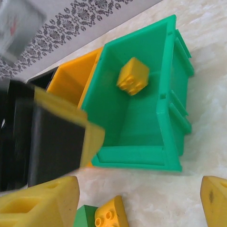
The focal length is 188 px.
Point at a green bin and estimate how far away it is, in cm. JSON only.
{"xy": [143, 117], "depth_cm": 27.9}
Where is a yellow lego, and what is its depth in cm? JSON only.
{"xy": [133, 76], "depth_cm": 26.5}
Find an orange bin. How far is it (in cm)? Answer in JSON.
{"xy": [72, 79], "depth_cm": 36.4}
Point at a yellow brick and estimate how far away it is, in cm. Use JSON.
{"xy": [111, 215], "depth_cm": 20.7}
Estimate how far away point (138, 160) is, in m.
0.207
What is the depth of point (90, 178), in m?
0.284
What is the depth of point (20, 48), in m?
0.125
